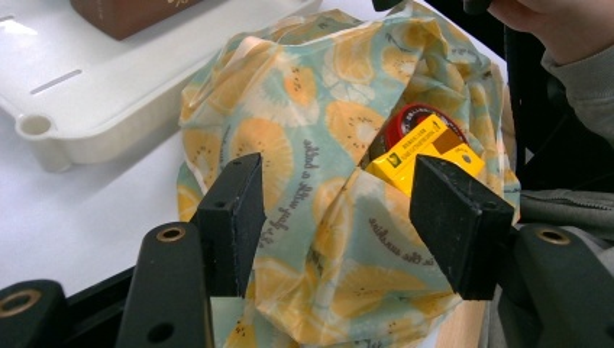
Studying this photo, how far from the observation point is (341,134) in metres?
0.15

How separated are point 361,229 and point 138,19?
0.25 meters

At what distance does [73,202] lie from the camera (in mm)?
186

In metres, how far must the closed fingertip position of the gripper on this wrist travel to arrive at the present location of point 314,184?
0.02

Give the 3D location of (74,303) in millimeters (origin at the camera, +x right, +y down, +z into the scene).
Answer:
(-45, 25, 60)

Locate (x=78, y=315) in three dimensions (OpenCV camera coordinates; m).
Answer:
(-0.044, 0.027, 0.061)

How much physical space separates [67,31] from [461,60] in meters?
0.32

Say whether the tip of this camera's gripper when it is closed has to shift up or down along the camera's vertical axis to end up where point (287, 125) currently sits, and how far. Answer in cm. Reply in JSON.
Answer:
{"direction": "up", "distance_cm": 2.2}

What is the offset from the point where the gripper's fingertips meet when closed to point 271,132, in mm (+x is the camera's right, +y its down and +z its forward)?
(-25, -19, 19)

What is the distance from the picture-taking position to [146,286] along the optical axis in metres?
0.06

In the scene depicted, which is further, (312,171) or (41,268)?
(41,268)

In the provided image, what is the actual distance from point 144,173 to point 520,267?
8.33 inches

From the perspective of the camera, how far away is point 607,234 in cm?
34.5

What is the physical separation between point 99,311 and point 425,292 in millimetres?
140

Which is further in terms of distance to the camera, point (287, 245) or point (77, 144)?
point (77, 144)

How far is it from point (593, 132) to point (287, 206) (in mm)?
449

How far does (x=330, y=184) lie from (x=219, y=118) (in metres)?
0.07

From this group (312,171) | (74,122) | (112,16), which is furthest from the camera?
(112,16)

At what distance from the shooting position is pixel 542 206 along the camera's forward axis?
39.9 centimetres

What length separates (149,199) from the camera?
203 millimetres

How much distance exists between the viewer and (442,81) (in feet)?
0.92

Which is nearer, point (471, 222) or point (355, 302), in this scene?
point (471, 222)

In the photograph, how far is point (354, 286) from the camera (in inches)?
5.82

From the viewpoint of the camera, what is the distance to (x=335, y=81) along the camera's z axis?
0.557 ft

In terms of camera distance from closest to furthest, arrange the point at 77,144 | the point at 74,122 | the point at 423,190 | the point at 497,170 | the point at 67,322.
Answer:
1. the point at 67,322
2. the point at 423,190
3. the point at 77,144
4. the point at 74,122
5. the point at 497,170

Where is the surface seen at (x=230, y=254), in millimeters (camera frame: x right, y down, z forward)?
(-18, 19, 75)

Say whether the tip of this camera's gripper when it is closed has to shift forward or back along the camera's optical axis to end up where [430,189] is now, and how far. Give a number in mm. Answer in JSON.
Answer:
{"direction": "back", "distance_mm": 22}
